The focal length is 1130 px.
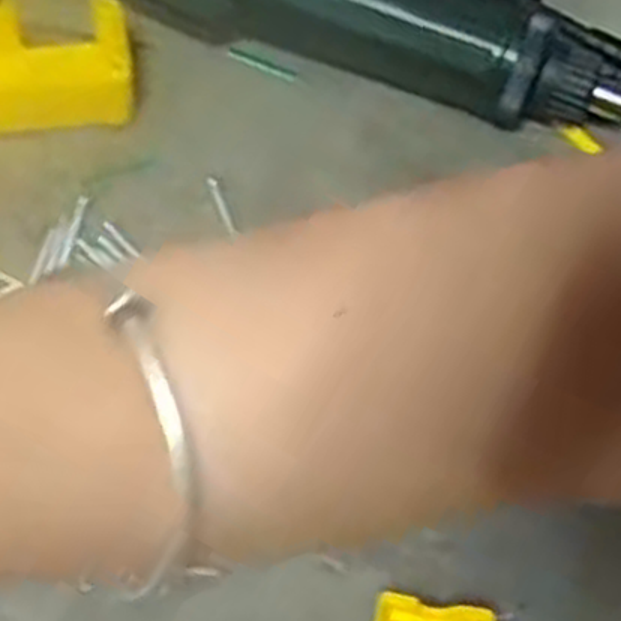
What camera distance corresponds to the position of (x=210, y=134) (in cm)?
44.7

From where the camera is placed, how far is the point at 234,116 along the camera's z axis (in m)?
0.454

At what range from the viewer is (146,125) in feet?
1.465

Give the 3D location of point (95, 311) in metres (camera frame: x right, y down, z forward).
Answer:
(-0.041, 0.000, 0.215)

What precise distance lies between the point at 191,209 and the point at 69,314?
0.212m

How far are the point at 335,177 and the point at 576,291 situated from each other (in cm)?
22.4

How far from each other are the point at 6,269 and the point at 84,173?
0.053 m

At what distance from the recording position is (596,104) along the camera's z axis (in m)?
0.449

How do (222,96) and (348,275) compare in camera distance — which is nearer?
(348,275)

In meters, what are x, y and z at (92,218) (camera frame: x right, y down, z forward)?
(-0.080, -0.033, 0.414)

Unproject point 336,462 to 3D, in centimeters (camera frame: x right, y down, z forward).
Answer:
(0.5, 3.0, 22.0)

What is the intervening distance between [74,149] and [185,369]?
0.241 metres

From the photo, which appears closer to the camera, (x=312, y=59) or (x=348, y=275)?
(x=348, y=275)

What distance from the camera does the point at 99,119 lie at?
0.444 m

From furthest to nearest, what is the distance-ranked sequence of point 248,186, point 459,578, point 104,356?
point 248,186
point 459,578
point 104,356

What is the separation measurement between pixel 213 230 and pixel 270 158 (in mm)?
42

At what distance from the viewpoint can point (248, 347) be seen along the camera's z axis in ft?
0.715

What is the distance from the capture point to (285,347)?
0.217 m

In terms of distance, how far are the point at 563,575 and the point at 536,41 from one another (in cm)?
20.5

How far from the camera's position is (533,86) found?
1.460ft

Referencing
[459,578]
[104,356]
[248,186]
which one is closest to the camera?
[104,356]

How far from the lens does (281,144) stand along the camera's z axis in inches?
17.69
